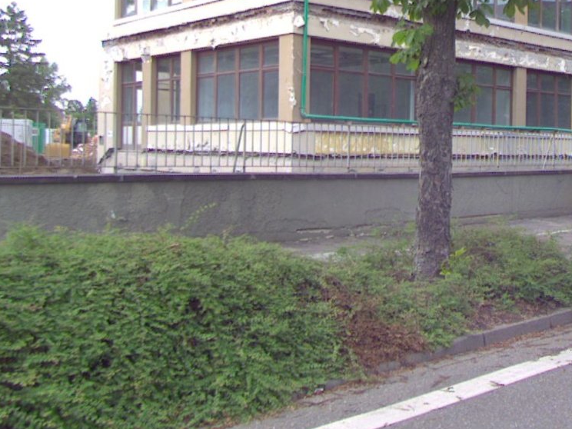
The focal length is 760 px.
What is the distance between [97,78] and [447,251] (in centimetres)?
2719

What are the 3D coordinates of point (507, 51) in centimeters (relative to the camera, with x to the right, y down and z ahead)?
(878, -619, 2936)

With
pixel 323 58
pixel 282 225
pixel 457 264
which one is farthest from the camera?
pixel 323 58

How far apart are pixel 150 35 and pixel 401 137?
10.7 m

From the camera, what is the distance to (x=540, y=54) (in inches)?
1213

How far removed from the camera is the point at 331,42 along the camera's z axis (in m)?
23.7

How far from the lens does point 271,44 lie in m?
23.8

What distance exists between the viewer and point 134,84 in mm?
30969

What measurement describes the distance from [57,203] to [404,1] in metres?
4.55

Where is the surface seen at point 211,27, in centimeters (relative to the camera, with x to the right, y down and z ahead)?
(-253, -618, 2607)

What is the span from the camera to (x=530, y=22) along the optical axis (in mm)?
30461

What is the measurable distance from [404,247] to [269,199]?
3114 millimetres

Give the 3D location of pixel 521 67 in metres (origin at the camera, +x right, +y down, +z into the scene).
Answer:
(9.53, -5.72, 29.89)

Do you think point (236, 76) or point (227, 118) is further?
point (227, 118)

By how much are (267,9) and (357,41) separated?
3.07 meters

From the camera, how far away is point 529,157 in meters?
30.6

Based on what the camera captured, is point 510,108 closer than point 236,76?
No

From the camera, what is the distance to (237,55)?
28575 millimetres

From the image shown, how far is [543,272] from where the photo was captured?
7647 mm

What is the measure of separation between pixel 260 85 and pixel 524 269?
23125mm

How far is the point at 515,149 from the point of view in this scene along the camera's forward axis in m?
29.8

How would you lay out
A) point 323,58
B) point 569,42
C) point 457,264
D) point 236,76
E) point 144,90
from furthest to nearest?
1. point 569,42
2. point 144,90
3. point 323,58
4. point 236,76
5. point 457,264

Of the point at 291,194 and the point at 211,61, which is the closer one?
the point at 291,194
